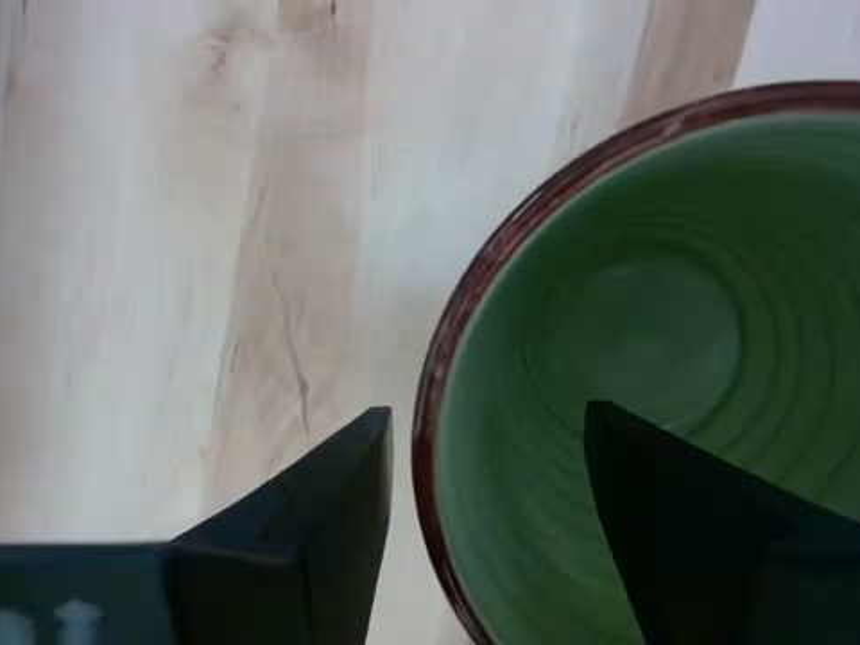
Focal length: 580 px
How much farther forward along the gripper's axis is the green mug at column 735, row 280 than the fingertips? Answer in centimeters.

about 4 cm

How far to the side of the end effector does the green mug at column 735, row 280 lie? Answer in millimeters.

right 63 mm

